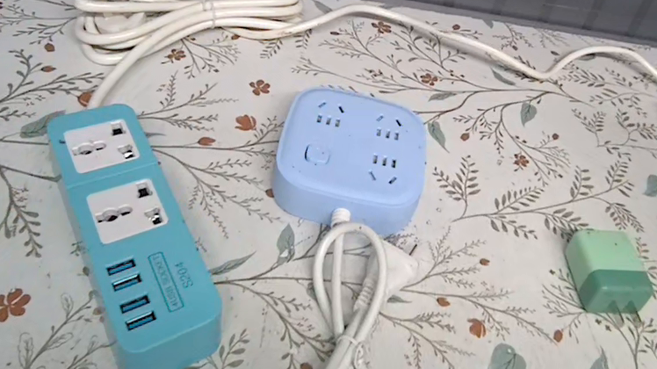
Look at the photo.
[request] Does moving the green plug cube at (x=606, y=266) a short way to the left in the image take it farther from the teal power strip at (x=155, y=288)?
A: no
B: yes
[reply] A
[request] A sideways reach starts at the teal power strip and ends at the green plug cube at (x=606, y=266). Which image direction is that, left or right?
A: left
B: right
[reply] B
